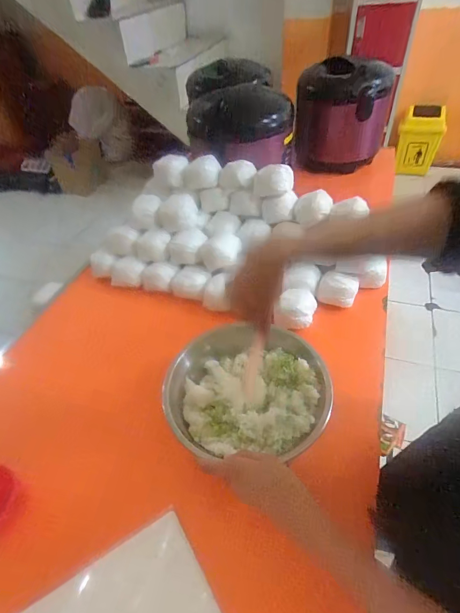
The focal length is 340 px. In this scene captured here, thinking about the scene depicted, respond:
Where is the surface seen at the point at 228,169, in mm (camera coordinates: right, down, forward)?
(-2, -282, 728)

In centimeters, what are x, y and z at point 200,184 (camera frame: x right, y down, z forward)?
(-6.3, -25.8, 74.7)

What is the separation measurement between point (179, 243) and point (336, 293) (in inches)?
12.92

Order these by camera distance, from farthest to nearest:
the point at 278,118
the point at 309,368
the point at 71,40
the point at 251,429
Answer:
the point at 71,40 → the point at 278,118 → the point at 309,368 → the point at 251,429

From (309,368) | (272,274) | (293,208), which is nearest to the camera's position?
(272,274)

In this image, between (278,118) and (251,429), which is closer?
(251,429)

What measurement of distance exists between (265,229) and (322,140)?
1.585ft

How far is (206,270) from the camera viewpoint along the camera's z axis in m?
0.709

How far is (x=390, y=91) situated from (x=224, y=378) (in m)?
0.985

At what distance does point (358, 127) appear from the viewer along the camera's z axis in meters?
1.036

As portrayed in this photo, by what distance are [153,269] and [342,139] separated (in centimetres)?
73.3

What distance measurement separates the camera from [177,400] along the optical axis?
19.90 inches

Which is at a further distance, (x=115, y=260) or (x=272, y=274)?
(x=115, y=260)

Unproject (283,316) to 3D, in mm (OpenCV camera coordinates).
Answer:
(95, 21, 594)

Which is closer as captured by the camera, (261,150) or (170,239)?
(170,239)

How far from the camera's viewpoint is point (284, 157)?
36.75 inches

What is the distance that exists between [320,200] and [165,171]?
343 millimetres

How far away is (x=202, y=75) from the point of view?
0.995 metres

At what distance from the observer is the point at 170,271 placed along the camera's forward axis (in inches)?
28.35

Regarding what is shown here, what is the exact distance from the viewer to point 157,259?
0.737 meters

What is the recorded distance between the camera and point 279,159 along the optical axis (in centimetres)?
93.6

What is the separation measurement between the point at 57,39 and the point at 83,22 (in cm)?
32.7

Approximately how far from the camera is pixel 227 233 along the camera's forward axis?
725 mm
